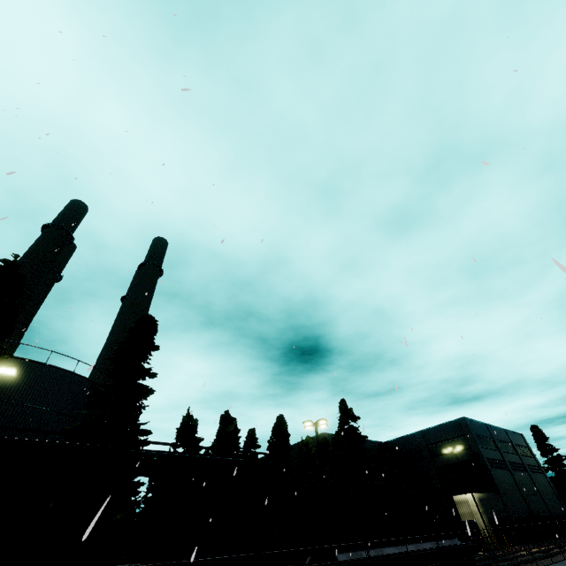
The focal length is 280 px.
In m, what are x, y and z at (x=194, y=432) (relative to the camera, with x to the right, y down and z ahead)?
(-13.00, 21.93, 41.41)

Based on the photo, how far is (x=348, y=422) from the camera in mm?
32625

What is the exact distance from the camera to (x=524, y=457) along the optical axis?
51719 millimetres

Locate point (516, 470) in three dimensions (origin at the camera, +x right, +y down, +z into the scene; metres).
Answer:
(38.26, 30.71, 46.47)

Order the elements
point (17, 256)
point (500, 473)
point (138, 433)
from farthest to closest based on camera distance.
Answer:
point (500, 473) → point (17, 256) → point (138, 433)

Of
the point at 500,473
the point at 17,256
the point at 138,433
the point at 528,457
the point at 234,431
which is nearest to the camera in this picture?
the point at 138,433

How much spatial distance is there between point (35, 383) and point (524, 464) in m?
71.0

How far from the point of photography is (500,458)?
45312 millimetres

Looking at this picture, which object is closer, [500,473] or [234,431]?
[234,431]

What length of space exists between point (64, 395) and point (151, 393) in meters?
6.55

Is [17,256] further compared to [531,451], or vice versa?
[531,451]

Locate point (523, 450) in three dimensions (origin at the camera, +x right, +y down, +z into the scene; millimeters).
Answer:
(45312, 31627, 53406)

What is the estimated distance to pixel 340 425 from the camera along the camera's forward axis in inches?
1264

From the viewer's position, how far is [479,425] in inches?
1877

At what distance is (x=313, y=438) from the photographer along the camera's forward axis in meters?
48.1

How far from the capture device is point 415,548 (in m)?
14.5

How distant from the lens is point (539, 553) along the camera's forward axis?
81.6 ft

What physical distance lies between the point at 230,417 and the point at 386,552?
31.1m

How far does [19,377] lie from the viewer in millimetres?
20266

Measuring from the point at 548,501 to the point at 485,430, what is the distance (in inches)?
591

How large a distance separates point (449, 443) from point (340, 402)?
25.7 metres

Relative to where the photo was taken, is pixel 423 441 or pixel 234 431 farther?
pixel 423 441

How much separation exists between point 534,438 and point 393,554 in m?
82.4
